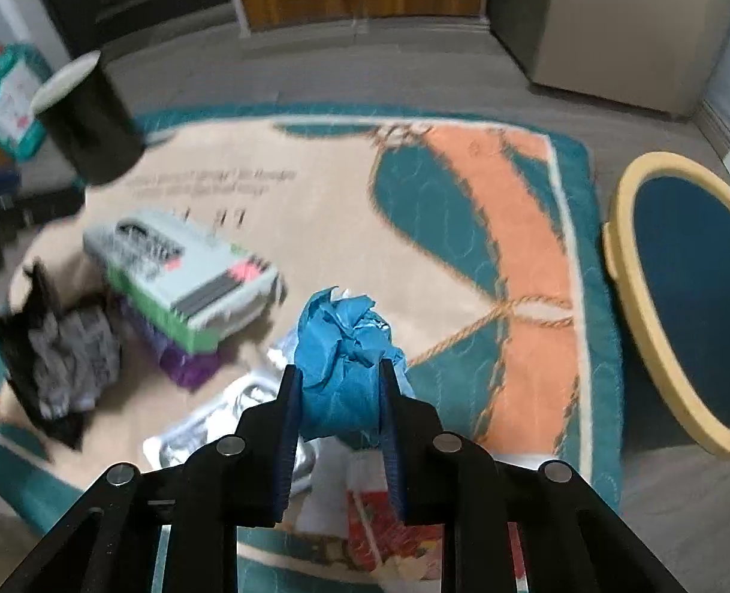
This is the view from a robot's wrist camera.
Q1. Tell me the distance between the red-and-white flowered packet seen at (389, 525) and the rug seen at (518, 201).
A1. About 0.219 m.

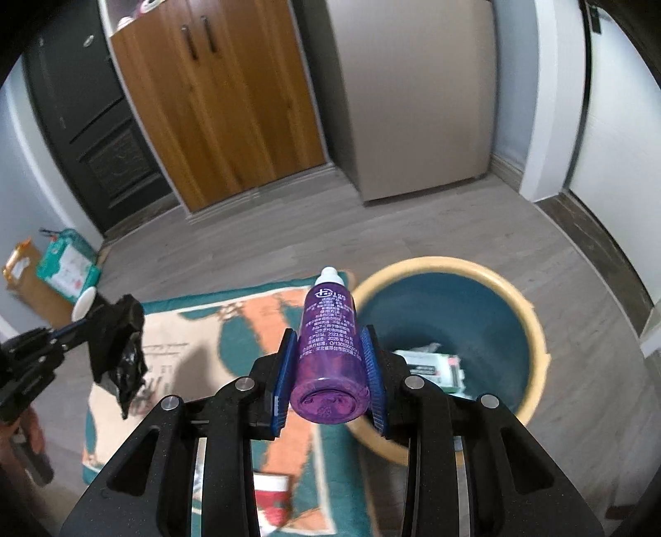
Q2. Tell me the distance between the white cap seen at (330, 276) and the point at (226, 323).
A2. About 0.267 m.

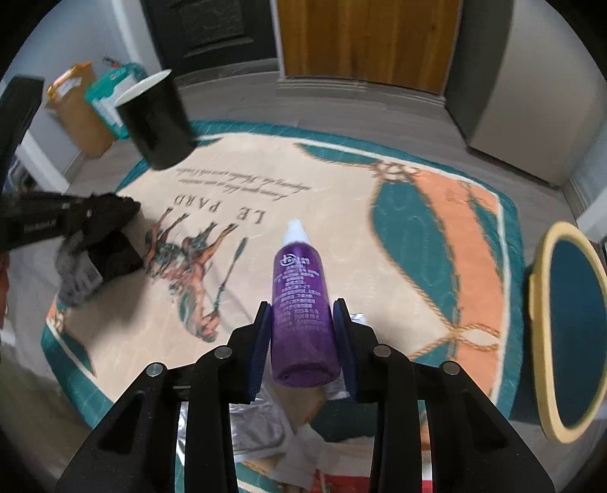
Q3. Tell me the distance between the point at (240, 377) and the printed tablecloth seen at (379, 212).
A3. About 0.175 m.

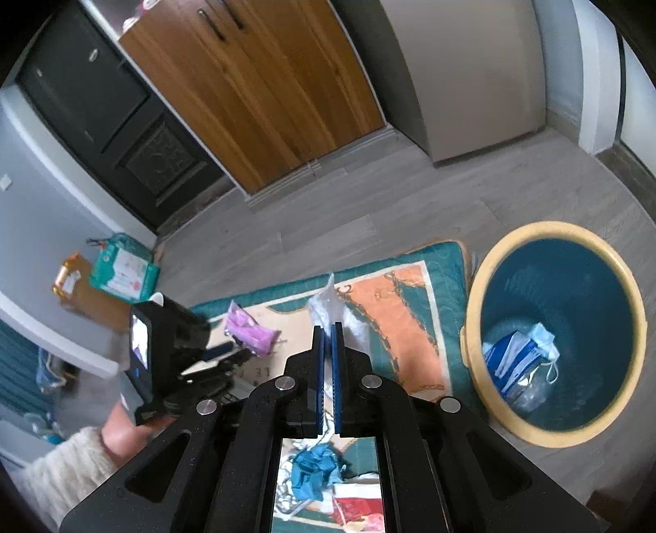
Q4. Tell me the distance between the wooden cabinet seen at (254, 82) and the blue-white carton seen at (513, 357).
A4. About 0.945 m.

